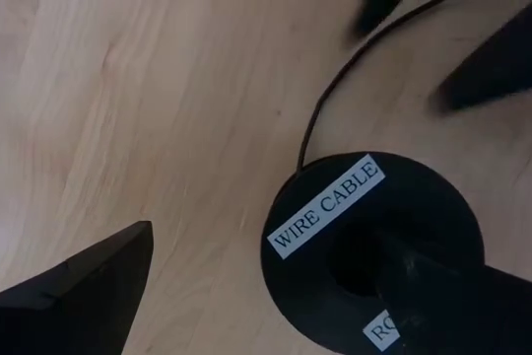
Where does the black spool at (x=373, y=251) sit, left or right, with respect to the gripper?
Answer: Right.
